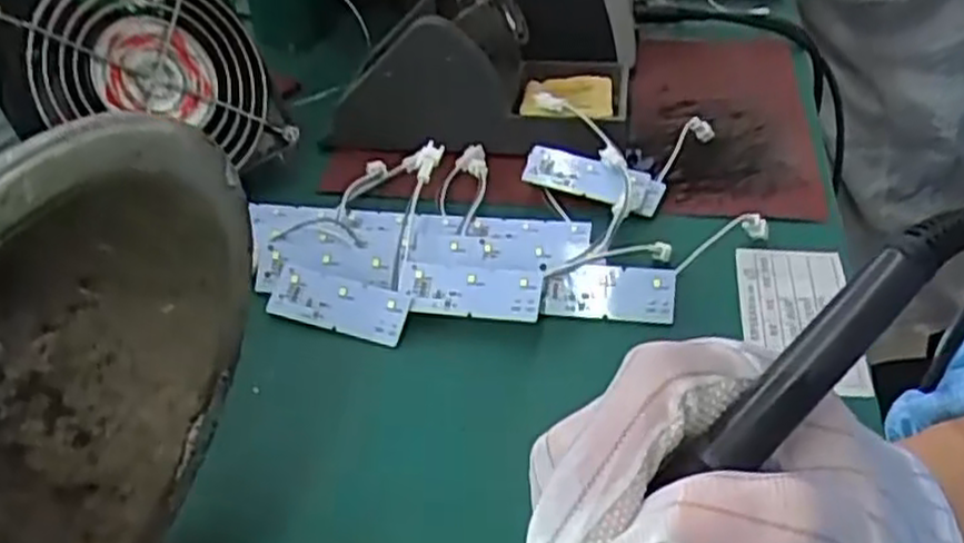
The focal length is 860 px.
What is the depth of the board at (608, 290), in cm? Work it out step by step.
Opposite edges: (544, 287), (674, 297)
Actual span ≈ 6.0 cm
Apparent span = sqrt((674 - 544)^2 + (297 - 287)^2) = 130 px
Depth = focal length * actual span / apparent span = 860 * 6.0 / 130 = 39.7 cm
